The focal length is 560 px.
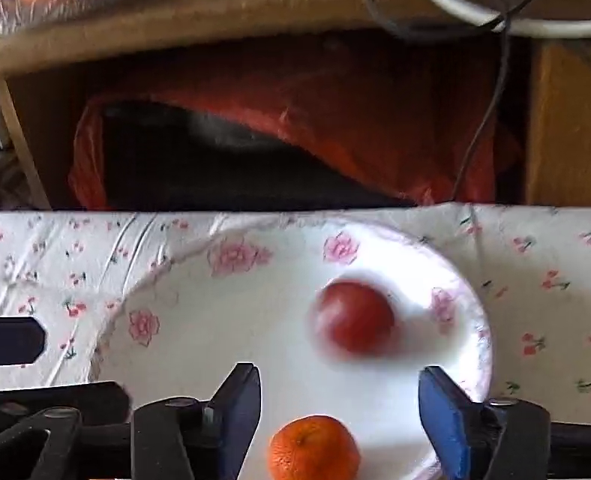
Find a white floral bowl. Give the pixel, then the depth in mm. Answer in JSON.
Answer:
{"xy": [160, 315], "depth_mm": 281}

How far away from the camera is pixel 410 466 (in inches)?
7.68

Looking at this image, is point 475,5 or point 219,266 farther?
point 219,266

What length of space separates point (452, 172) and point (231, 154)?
0.183 m

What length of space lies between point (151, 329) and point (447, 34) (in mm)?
209

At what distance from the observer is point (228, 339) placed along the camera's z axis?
10.88 inches

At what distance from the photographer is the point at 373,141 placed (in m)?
0.399

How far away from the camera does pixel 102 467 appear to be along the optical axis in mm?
84

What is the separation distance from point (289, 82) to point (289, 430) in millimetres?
272

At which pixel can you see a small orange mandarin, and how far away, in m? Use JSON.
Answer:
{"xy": [313, 457], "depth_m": 0.190}

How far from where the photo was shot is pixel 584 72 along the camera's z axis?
0.265 meters

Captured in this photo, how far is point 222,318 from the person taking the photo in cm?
28.6

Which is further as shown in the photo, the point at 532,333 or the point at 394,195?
the point at 394,195

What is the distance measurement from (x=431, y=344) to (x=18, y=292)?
0.851ft

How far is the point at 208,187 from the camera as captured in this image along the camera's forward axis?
0.448m

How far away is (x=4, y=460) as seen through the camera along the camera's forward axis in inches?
2.90

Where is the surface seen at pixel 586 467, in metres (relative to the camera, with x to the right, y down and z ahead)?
(0.047, 0.038, 0.077)

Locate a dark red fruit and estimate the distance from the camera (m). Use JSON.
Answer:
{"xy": [356, 316], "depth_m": 0.249}

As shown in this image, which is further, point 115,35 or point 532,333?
point 115,35

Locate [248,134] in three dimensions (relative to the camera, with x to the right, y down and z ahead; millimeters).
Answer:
(-38, -85, 443)
